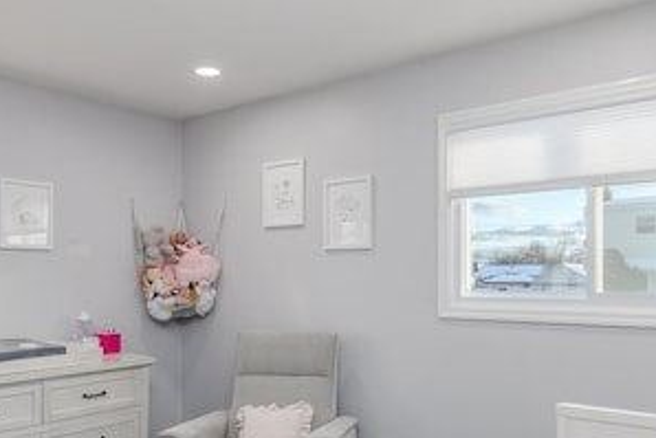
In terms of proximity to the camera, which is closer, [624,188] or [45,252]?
[624,188]

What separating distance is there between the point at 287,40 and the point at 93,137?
1535mm

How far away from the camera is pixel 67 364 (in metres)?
3.09

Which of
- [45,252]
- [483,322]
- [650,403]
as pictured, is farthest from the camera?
[45,252]

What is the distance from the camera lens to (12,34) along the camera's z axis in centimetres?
285

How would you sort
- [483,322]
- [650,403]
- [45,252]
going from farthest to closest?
1. [45,252]
2. [483,322]
3. [650,403]

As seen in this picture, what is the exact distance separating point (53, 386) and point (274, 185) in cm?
168

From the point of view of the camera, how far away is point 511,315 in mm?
2904

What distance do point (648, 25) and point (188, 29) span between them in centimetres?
189

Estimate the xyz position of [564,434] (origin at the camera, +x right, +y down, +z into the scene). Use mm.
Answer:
(718, 665, 1934)

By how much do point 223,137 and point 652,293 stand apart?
2631 mm

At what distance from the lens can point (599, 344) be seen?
2.69m

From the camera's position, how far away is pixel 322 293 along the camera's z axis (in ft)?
11.7

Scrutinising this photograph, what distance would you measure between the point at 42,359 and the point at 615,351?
263 centimetres

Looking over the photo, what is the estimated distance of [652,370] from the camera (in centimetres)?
256

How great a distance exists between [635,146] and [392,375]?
150 centimetres

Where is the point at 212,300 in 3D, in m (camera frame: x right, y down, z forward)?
(-0.76, 0.54, 4.04)

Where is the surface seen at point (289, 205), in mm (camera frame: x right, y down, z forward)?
(-237, -65, 3742)

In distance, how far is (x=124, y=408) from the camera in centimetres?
333

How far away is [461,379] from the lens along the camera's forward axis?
9.87 ft

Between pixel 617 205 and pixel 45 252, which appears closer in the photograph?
pixel 617 205

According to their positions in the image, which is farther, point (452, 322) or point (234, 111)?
point (234, 111)

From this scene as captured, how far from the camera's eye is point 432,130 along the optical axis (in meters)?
3.26
